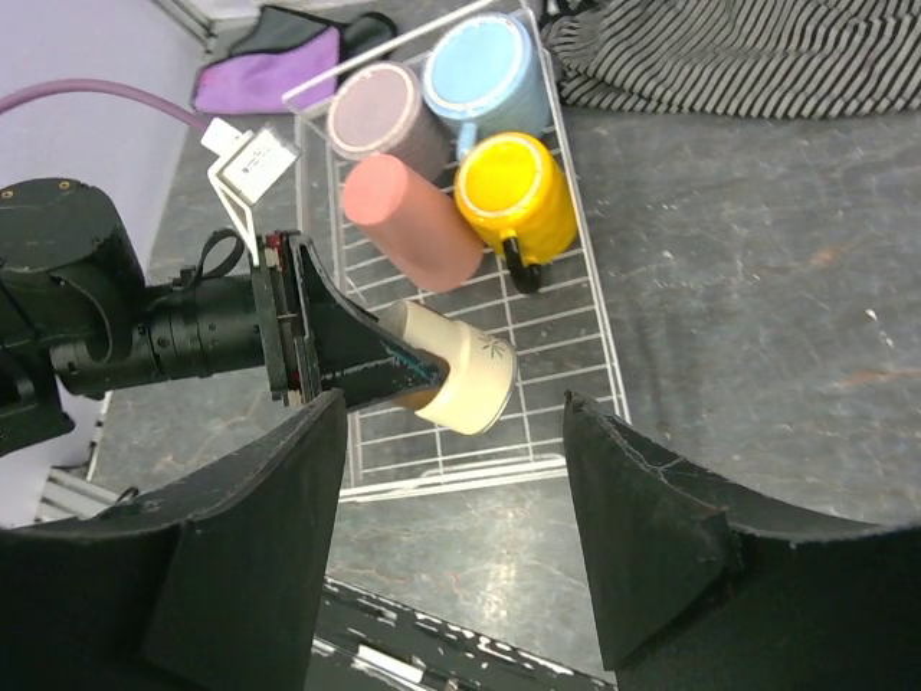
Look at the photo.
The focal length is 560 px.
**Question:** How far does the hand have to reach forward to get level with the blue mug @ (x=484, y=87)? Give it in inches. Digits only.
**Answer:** 15.0

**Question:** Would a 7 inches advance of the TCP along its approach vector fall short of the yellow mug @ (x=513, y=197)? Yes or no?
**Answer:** yes

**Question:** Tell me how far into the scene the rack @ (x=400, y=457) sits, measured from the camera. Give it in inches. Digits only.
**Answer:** 22.5

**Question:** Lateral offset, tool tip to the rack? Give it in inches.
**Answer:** 2.3 left

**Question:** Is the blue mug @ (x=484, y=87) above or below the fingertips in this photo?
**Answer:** above

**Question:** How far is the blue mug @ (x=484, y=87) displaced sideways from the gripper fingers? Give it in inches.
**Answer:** 0.9 right

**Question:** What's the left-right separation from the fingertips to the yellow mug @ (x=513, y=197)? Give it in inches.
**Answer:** 1.7 right

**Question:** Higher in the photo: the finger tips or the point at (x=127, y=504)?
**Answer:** the finger tips

